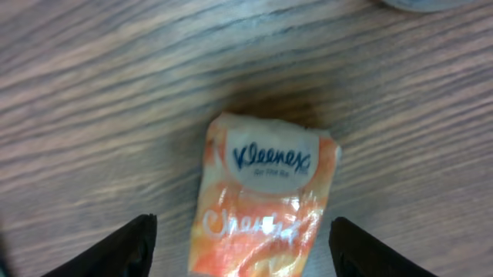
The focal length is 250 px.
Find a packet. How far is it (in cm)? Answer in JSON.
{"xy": [271, 158], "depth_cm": 9.5}
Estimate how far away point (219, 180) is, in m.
0.098
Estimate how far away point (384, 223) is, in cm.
13.1
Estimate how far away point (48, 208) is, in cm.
13.6
